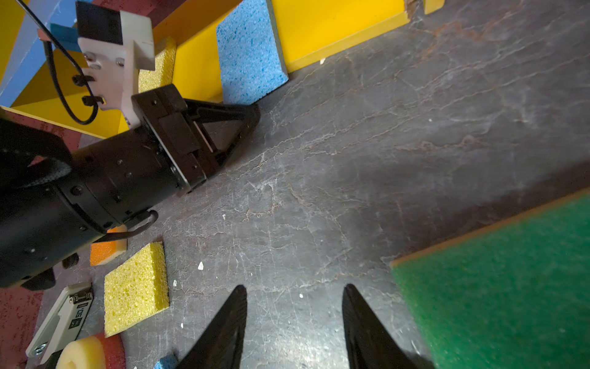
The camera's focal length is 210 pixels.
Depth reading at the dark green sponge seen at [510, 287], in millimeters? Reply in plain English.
The dark green sponge seen at [510, 287] lies at roughly 99 mm from the camera.
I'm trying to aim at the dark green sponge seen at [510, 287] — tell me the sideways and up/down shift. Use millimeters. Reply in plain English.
Getting the TCP in line with the dark green sponge seen at [510, 287] takes 105 mm to the right and 1 mm up.
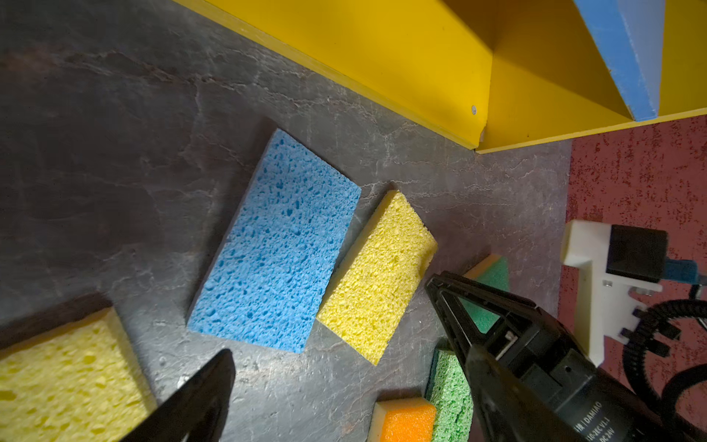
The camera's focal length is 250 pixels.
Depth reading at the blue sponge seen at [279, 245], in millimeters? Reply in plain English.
The blue sponge seen at [279, 245] lies at roughly 160 mm from the camera.
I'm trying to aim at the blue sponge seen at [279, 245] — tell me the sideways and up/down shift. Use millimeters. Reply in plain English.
Getting the TCP in line with the blue sponge seen at [279, 245] takes 46 mm to the left and 2 mm up.
